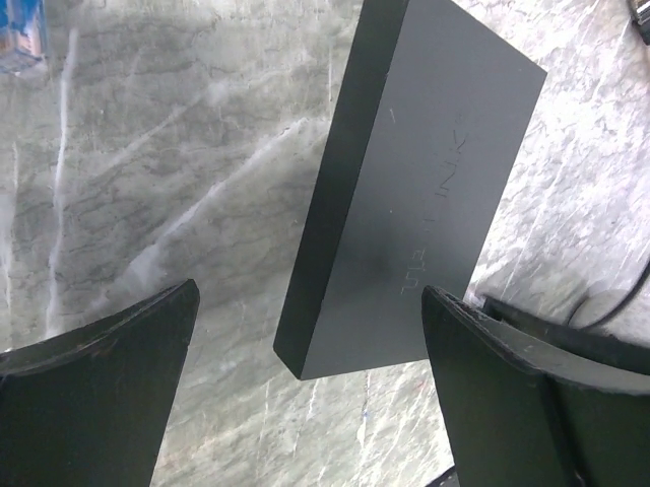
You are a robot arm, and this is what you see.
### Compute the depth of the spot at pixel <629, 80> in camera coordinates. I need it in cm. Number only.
29.4

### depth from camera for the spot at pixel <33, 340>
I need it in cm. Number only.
12.8

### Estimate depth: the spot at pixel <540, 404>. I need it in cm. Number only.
6.7

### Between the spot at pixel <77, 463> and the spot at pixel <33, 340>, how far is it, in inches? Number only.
2.7

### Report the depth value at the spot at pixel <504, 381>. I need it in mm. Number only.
80

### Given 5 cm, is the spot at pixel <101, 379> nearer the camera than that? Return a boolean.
false

